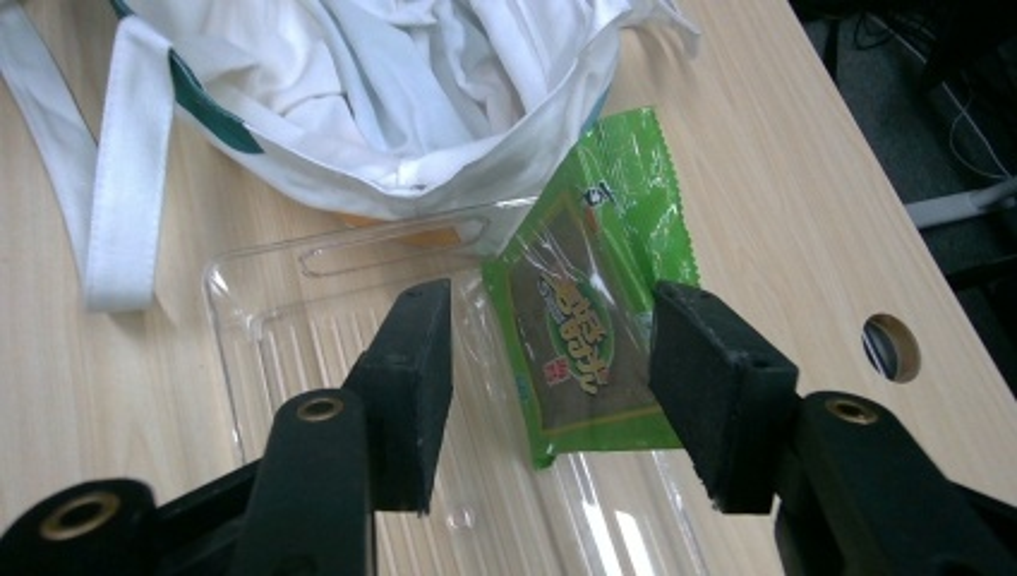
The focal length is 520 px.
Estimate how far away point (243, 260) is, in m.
0.28
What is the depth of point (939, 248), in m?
1.32
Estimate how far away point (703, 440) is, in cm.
8.2
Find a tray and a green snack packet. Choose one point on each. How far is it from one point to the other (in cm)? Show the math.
Tray: pixel (584, 517), depth ≈ 27.6 cm
Green snack packet: pixel (598, 243), depth ≈ 18.0 cm
Offset in the image plane ≈ 13.7 cm
Depth offset = 27.6 − 18.0 = 9.6 cm
Straight-line distance = √(offset in the image plane² + depth offset²) = √(13.7² + 9.6²) = 16.7 cm
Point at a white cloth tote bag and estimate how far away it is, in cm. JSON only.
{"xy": [404, 109], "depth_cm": 30.1}
